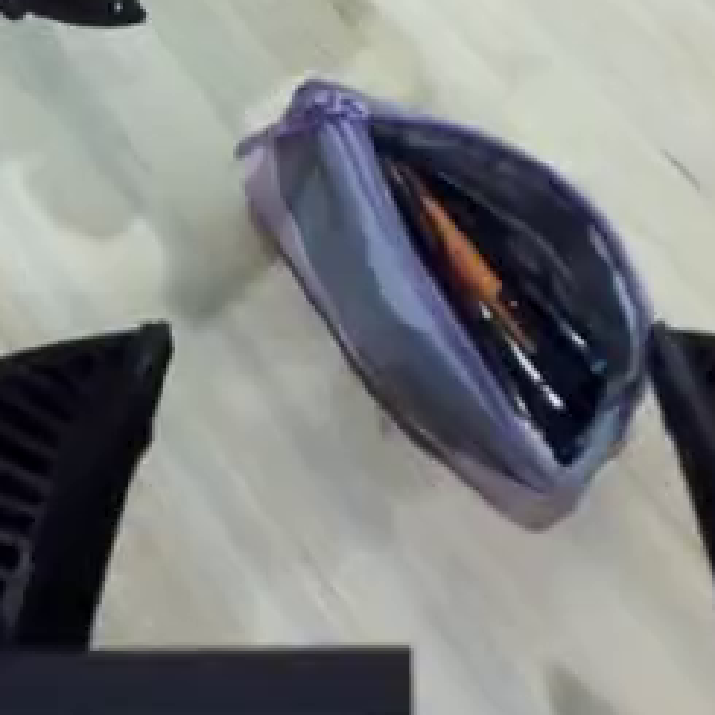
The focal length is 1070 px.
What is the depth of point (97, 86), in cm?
56.8
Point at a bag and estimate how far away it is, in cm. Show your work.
Location: (380, 182)
Opposite edges: (290, 110), (620, 440)
Apparent size = √((620 − 290)² + (440 − 110)²) = 467 px
Physical size ≈ 20.6 cm
Depth = focal length × physical size / apparent size = 1070 × 20.6 / 467 = 47.2 cm
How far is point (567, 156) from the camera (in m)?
0.567
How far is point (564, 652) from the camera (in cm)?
45.6
